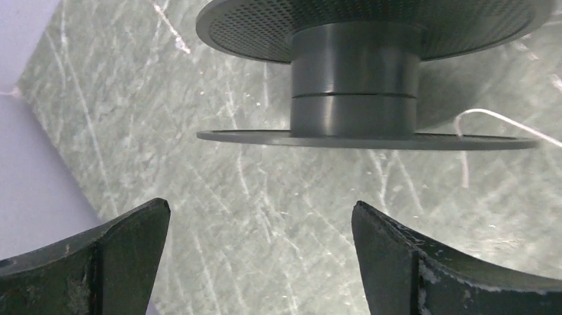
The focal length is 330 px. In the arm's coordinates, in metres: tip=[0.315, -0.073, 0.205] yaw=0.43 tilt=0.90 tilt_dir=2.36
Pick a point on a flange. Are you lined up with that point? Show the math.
Flange: pixel (354, 32)
Where the gripper would land, going straight down: (346, 173)
Gap right in the picture ≈ 0.032 m
Gap up in the picture ≈ 0.089 m
Picture right, in the arm's axes = (cos(yaw), sin(yaw)) = (cos(0.43), sin(0.43)) = (0.909, 0.417)
Picture up, in the arm's axes = (-sin(yaw), cos(yaw)) = (-0.417, 0.909)
Move = gap right × picture right + gap up × picture up = 0.032 × (0.909, 0.417) + 0.089 × (-0.417, 0.909) = (-0.008, 0.094) m
New position = tip + move = (0.315, -0.073) + (-0.008, 0.094) = (0.307, 0.021) m
Length of the move = √((-0.008)² + 0.094²) = 0.094 m
Lined up (within 0.02 m)? 0.094 ≥ 0.02, so no
